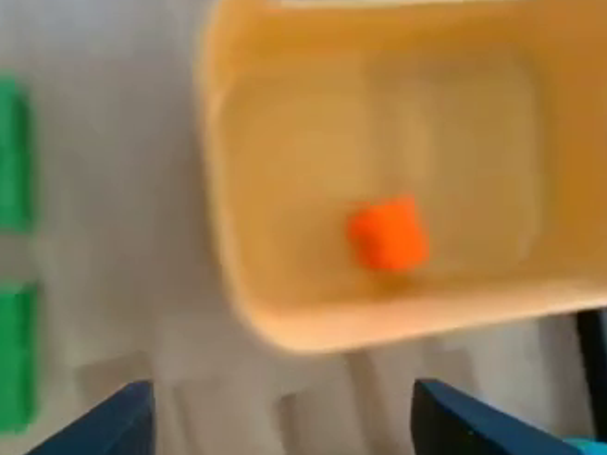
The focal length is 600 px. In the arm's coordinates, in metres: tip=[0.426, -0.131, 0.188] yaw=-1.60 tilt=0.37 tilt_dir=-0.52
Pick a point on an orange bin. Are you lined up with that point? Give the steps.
Orange bin: at (437, 98)
Going straight down, the gripper lands at: (183, 326)
Error right in the picture: about 0.134 m
Error up in the picture: about 0.120 m
Picture right, in the arm's axes = (cos(yaw), sin(yaw)) = (cos(-1.60), sin(-1.60)) = (-0.029, -1.000)
Picture up, in the arm's axes = (-sin(yaw), cos(yaw)) = (1.000, -0.029)
Move = error right * picture right + error up * picture up = 0.134 * (-0.029, -1.000) + 0.120 * (1.000, -0.029) = (0.116, -0.137) m
Goal = tip + move = (0.426, -0.131) + (0.116, -0.137) = (0.542, -0.268) m
Distance to move = sqrt(0.116^2 + (-0.137)^2) = 0.180 m
Lined up (within 0.02 m)? 0.180 >= 0.02, so no
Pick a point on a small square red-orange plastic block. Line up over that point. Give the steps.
Small square red-orange plastic block: at (389, 237)
Going straight down, the gripper lands at: (183, 326)
Error right in the picture: about 0.095 m
Error up in the picture: about 0.044 m
Picture right, in the arm's axes = (cos(yaw), sin(yaw)) = (cos(-1.60), sin(-1.60)) = (-0.029, -1.000)
Picture up, in the arm's axes = (-sin(yaw), cos(yaw)) = (1.000, -0.029)
Move = error right * picture right + error up * picture up = 0.095 * (-0.029, -1.000) + 0.044 * (1.000, -0.029) = (0.041, -0.096) m
Goal = tip + move = (0.426, -0.131) + (0.041, -0.096) = (0.467, -0.227) m
Distance to move = sqrt(0.041^2 + (-0.096)^2) = 0.104 m
Lined up already (within 0.02 m)? 0.104 >= 0.02, so no
